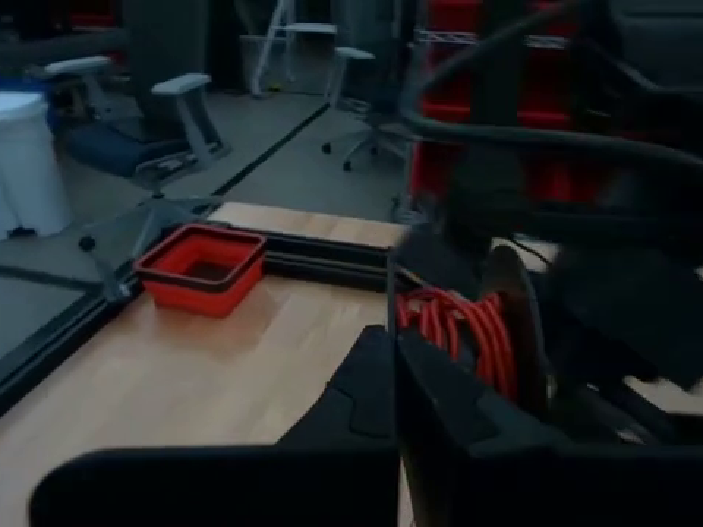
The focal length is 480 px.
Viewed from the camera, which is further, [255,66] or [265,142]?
[255,66]

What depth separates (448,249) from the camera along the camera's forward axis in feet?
0.695

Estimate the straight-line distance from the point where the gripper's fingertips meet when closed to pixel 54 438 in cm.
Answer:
39.3

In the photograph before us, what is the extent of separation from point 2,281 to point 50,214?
436 mm

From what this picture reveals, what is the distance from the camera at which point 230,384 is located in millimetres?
438

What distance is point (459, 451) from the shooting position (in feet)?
0.200

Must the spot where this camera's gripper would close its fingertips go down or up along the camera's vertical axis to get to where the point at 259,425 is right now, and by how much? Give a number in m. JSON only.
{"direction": "down", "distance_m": 0.117}

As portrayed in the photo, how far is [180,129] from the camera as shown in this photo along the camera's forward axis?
1991mm

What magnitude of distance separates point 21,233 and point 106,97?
2.581 ft

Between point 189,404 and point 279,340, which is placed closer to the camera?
point 189,404

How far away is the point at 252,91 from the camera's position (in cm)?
458.4

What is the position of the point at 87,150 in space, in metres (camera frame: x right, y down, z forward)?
(-1.054, -0.452, 1.890)

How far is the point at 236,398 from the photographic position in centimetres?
42.3

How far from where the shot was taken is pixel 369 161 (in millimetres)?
3148

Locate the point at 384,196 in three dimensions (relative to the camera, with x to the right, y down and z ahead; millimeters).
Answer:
(185, -372, 2666)

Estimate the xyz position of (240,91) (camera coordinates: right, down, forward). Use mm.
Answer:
(-1060, -1649, 4559)

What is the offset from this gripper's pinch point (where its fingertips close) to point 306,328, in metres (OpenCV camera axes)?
(-0.059, 0.050, 0.399)

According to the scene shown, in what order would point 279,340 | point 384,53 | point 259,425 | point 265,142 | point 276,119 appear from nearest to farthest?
point 259,425
point 279,340
point 384,53
point 265,142
point 276,119

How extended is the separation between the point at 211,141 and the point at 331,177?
1.038 metres

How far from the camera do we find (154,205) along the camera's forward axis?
213.7cm

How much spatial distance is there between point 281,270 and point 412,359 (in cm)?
51.3

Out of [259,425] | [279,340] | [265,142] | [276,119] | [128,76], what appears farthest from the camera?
[276,119]

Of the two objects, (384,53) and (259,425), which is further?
(384,53)

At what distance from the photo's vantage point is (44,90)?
247.3cm

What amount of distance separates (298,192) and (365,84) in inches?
31.13

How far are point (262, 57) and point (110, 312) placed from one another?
469.6cm

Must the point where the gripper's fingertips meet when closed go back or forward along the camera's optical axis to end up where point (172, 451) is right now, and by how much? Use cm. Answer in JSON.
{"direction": "back", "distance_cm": 7.3}
